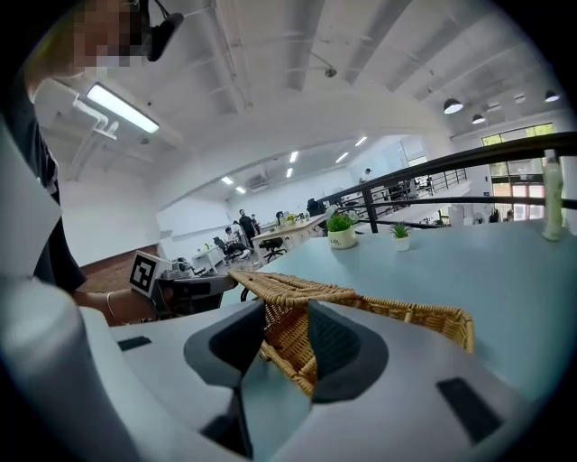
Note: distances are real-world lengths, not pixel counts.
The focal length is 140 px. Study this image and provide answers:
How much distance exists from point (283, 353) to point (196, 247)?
4.407 meters

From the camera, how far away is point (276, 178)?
471.4cm

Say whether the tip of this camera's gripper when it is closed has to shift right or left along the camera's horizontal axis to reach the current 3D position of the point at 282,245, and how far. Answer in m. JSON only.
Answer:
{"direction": "left", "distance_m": 0.141}

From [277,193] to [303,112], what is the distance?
2949 mm

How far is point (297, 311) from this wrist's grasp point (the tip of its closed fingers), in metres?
0.210

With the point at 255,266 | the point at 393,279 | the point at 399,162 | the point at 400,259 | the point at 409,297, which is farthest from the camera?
the point at 399,162

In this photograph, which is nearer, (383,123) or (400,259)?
(400,259)

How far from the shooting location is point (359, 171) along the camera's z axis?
486.8 cm

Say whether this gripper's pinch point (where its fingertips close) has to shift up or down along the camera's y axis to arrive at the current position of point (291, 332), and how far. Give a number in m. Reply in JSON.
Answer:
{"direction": "down", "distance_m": 0.135}

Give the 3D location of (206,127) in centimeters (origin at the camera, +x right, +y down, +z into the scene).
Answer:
(-172.5, -222.6, 216.5)

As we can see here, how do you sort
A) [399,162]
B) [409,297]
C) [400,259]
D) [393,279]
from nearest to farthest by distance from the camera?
1. [409,297]
2. [393,279]
3. [400,259]
4. [399,162]

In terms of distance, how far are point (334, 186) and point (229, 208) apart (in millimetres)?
4143

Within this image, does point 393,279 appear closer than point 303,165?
Yes

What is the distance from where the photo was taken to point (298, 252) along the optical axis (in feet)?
2.417

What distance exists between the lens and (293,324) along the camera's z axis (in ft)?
0.806

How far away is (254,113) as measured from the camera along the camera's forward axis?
2.210m

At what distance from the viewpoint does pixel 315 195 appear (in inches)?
199.82

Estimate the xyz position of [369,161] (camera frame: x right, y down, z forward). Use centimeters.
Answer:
(325.9, -291.3, 466.9)

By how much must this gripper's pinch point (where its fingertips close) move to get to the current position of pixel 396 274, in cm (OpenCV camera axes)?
(27.1, 4.7, 17.0)

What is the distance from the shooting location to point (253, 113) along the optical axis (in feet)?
7.246

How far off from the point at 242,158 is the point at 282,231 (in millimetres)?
1654

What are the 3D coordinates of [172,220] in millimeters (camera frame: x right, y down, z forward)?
(-2928, -339, 2833)

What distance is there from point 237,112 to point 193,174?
1.580 meters

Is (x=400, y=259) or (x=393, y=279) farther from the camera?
(x=400, y=259)

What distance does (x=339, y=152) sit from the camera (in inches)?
183.81

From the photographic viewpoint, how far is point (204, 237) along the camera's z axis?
414.5 centimetres

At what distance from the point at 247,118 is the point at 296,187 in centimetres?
302.3
